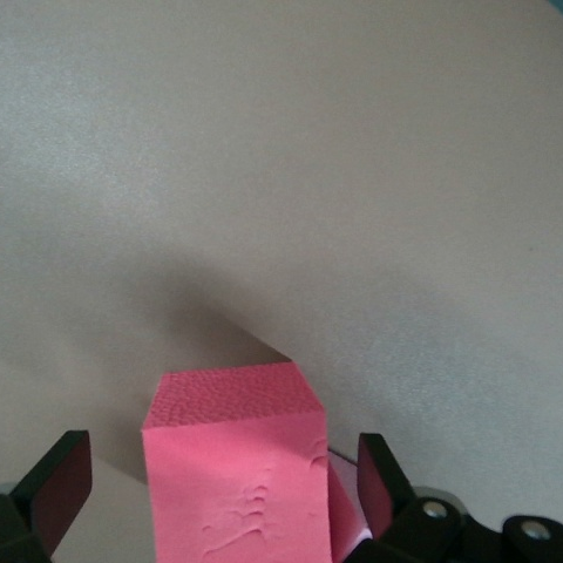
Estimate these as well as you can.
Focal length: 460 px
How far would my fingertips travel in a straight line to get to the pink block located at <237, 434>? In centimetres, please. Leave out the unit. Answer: 2.0
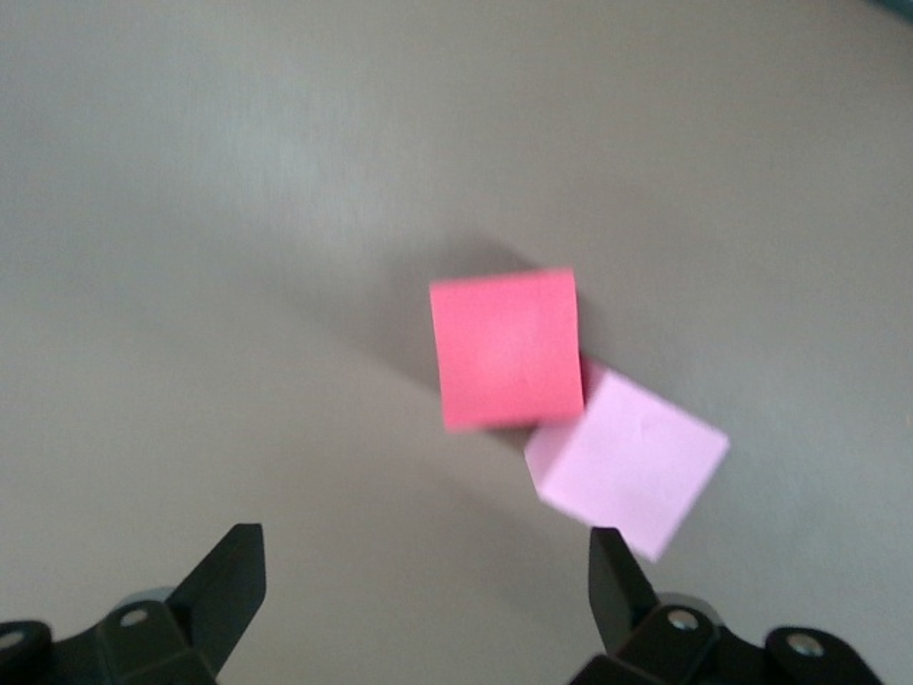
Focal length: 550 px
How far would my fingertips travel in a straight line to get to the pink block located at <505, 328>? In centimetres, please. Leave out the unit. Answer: 10.2
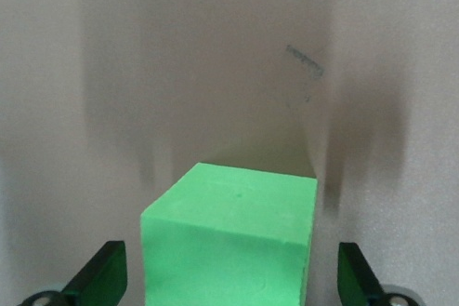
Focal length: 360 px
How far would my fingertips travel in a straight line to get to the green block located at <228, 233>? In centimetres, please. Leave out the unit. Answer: 4.9
